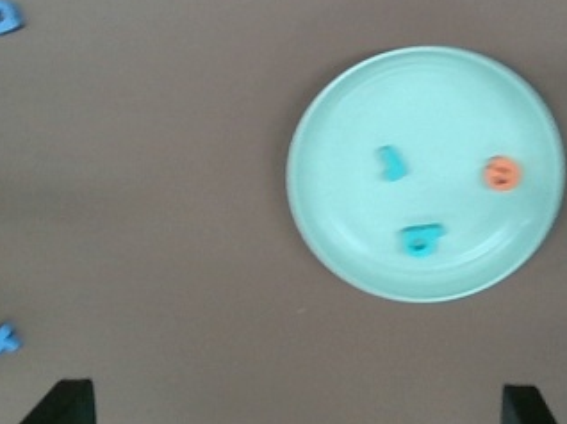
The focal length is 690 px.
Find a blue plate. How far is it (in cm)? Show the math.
Location: (403, 209)
Opposite edges: (287, 174), (564, 174)
Apparent span = 564 - 287 = 277 px
True span ≈ 20.2 cm
Distance from the camera = focal length × true span / apparent span = 690 × 20.2 / 277 = 50.3 cm
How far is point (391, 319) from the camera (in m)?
0.570
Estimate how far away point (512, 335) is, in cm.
56.6
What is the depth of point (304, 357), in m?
0.586
